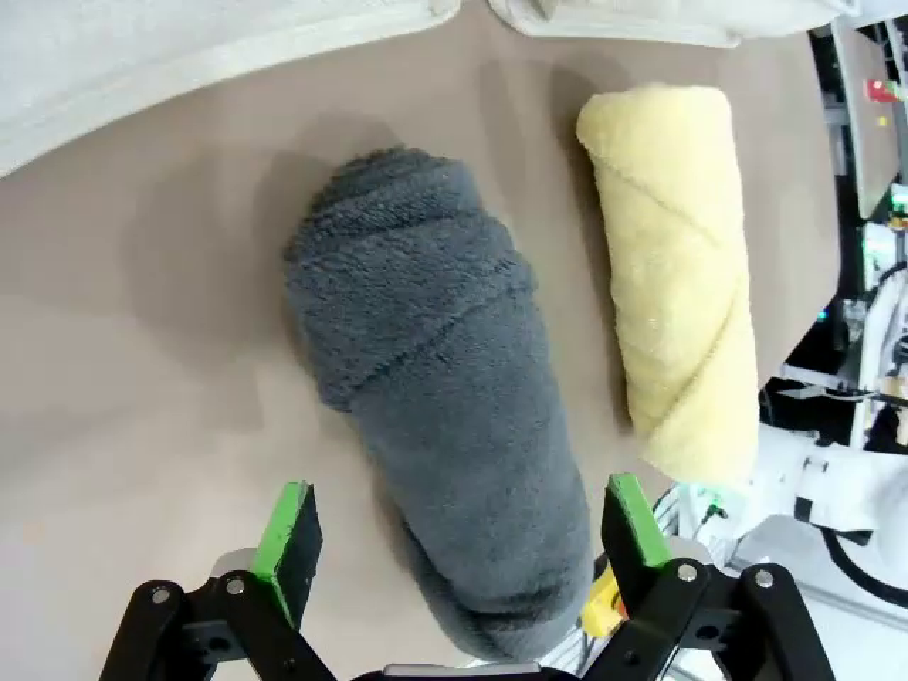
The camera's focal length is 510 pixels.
<question>What distance is the grey towel at column 424, row 397 from the camera at?
a) 64 centimetres
b) 7 centimetres
c) 31 centimetres
d) 15 centimetres</question>
<answer>d)</answer>
<question>What distance is the yellow towel at column 674, row 271 from the camera at?
a) 45 centimetres
b) 12 centimetres
c) 23 centimetres</question>
<answer>c)</answer>
<question>Does a 4 centimetres opening suffice to grasp the grey towel at column 424, row 397 across its width?
a) No
b) Yes</question>
<answer>a)</answer>
